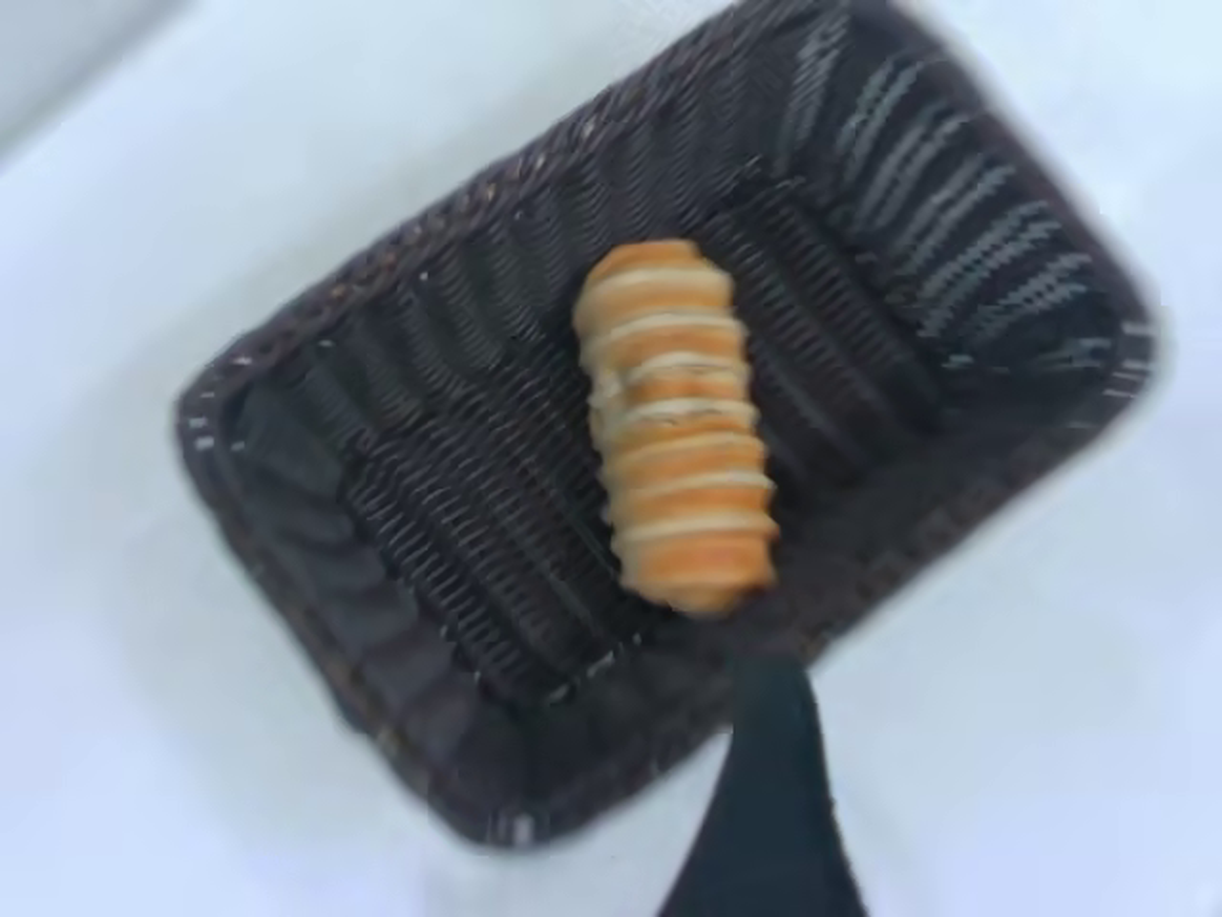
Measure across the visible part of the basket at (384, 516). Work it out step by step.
True size ~ 31.9 cm
Edge pixels: (309, 658), (1022, 145)
Apparent size = sqrt((1022 - 309)**2 + (658 - 145)**2) = 878 px
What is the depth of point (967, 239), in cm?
48.5
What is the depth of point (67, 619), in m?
0.469
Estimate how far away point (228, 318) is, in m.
0.508
